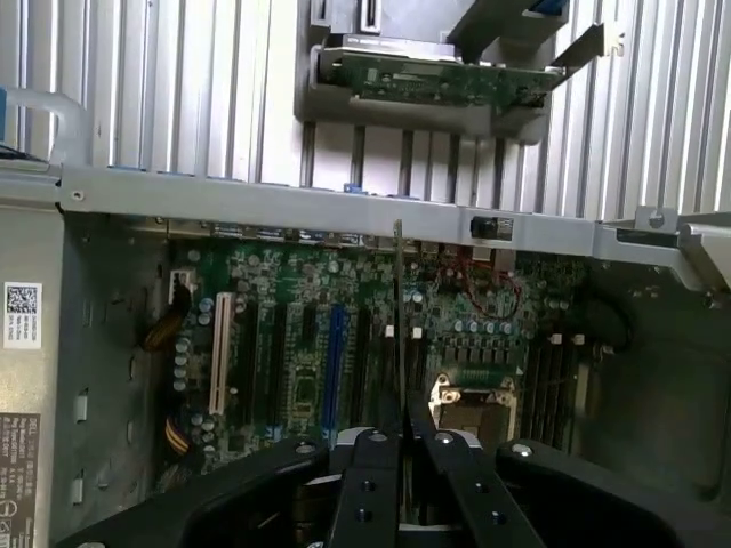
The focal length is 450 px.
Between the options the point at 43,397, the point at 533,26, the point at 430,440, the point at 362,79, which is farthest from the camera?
the point at 533,26

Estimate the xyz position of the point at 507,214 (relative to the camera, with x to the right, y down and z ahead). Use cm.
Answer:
(6.4, -2.9, 20.0)

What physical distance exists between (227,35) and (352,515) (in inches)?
13.99

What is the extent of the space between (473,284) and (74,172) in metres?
0.278

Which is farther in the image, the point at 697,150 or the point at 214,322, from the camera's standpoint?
the point at 697,150

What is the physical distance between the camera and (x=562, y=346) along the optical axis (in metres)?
0.371

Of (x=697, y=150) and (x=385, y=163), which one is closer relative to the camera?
(x=385, y=163)

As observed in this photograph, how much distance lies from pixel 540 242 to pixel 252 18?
27.8cm

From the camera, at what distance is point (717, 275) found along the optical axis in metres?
0.227

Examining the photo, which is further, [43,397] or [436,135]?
[436,135]

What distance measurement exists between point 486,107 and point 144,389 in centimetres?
33.3

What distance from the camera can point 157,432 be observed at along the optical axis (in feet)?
1.047

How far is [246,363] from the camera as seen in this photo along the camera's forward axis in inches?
13.07

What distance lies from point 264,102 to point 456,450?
31.2cm

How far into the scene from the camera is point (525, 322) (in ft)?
1.206

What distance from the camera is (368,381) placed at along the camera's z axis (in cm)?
34.9

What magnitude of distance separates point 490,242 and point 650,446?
21.3cm

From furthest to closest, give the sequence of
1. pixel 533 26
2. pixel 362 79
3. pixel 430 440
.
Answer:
pixel 533 26 → pixel 362 79 → pixel 430 440

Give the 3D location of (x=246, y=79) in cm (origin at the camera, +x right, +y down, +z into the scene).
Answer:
(-9.0, -15.2, 33.9)

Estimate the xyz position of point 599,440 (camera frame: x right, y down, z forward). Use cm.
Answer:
(18.5, 12.7, 35.2)

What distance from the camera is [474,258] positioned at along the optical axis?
1.079ft

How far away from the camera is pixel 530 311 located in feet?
1.212

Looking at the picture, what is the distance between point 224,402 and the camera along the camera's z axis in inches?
12.59
